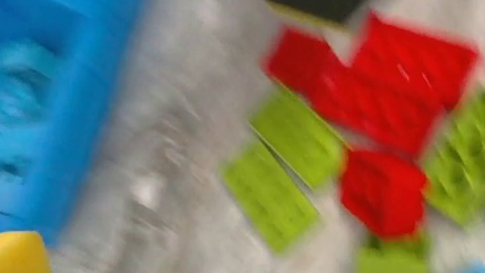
To bring the red lego at (415,61) over to the green brick at (278,209), does the robot need to move it down or up in the image?
down
Is the green brick at (278,209) slimmer than 7 centimeters?
yes
Pretend the robot grabs the red lego at (415,61) and brings it to the green brick at (278,209). Does the gripper carry it left or right in the frame?
left
